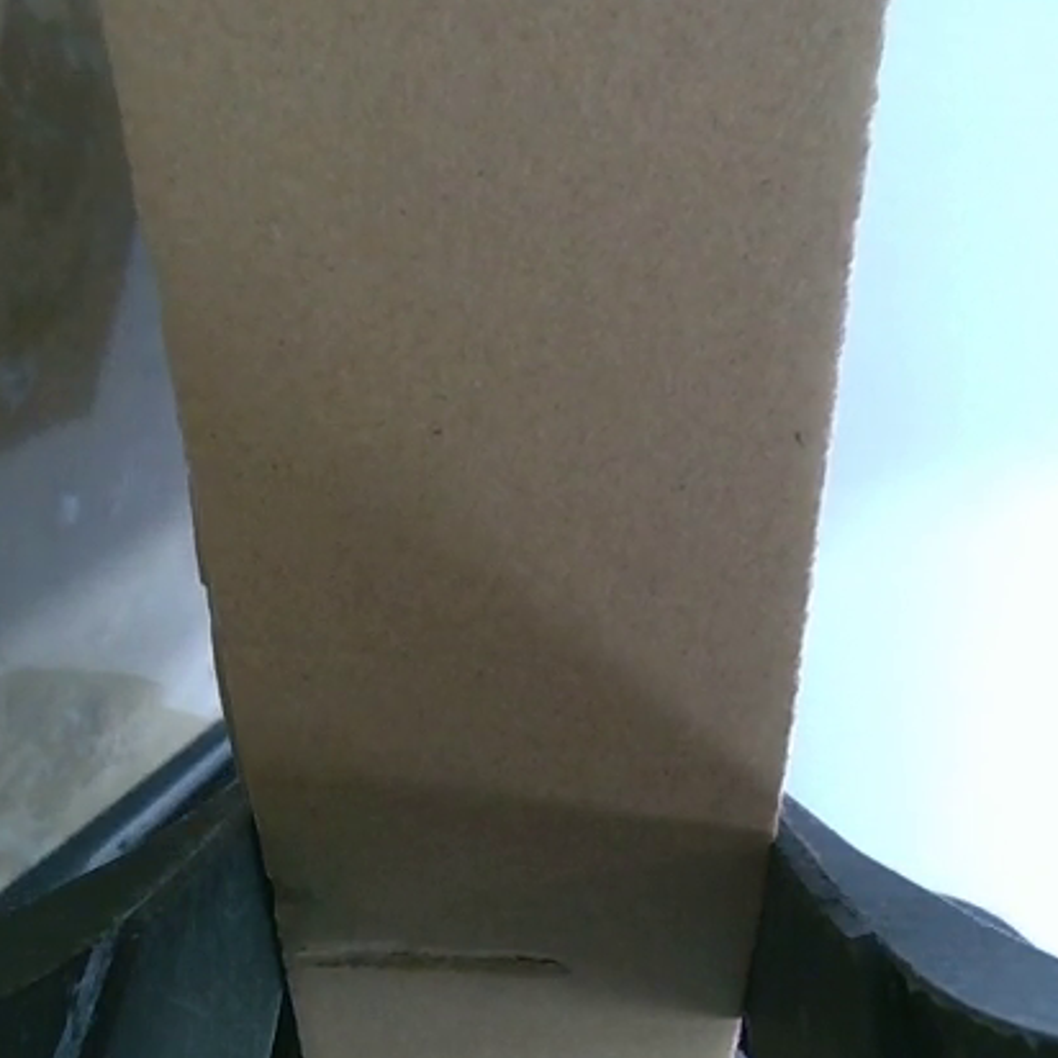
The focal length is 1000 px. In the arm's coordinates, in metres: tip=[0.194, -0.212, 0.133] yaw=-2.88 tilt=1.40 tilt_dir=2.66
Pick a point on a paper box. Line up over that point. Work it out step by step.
Paper box: pixel (504, 255)
Spot straight below the gripper: left of the picture
Error right in the picture ≈ 0.053 m
Error up in the picture ≈ 0.064 m
Picture right, in the arm's axes = (cos(yaw), sin(yaw)) = (cos(-2.88), sin(-2.88)) = (-0.966, -0.259)
Picture up, in the arm's axes = (-sin(yaw), cos(yaw)) = (0.259, -0.966)
Move = error right × picture right + error up × picture up = 0.053 × (-0.966, -0.259) + 0.064 × (0.259, -0.966) = (-0.035, -0.076) m
Goal = tip + move = (0.194, -0.212) + (-0.035, -0.076) = (0.159, -0.288) m
Distance to move = √((-0.035)² + (-0.076)²) = 0.084 m
Already lined up (within 0.02 m)? 0.084 ≥ 0.02, so no
